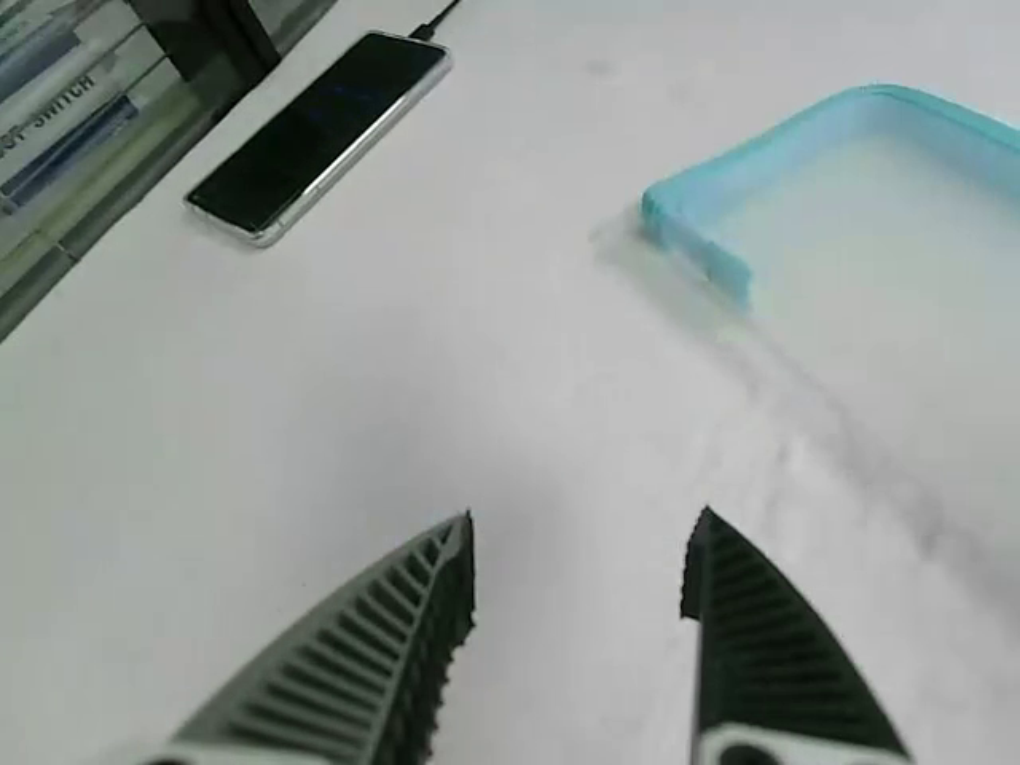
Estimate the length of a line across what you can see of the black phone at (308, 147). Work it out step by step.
True size ≈ 18.2 cm
Endpoints: (224, 224), (431, 37)
Size in pixels = √((431 - 224)² + (224 - 37)²) = 279 px
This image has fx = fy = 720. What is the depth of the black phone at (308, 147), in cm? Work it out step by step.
Depth = focal length × true size / size in pixels = 720 × 18.2 / 279 = 47.0 cm
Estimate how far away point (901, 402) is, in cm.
25.0
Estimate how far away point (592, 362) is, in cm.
29.7
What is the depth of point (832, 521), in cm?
23.9
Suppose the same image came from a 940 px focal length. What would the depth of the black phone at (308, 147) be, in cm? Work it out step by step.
Depth = focal length × true size / size in pixels = 940 × 18.2 / 279 = 61.3 cm
